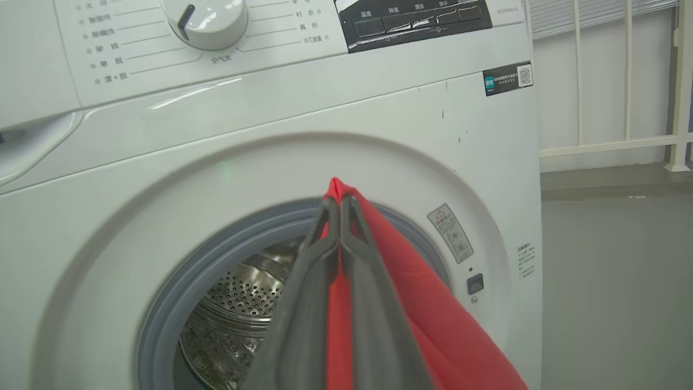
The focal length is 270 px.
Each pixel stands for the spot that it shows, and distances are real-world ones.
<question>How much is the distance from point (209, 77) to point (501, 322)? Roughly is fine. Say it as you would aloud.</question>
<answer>forty-three centimetres</answer>
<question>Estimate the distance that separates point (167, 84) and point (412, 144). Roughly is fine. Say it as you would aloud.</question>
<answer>twenty centimetres</answer>
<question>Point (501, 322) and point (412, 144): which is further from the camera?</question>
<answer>point (501, 322)</answer>
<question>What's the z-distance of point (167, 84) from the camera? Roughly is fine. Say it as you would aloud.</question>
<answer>nineteen centimetres</answer>
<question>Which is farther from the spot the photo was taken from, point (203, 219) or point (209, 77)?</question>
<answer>point (203, 219)</answer>
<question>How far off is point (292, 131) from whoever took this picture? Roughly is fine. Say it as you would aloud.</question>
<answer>twenty-two centimetres</answer>
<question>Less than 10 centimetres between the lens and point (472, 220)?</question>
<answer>no</answer>
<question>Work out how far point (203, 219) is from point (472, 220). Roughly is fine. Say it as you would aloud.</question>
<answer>twenty-eight centimetres</answer>
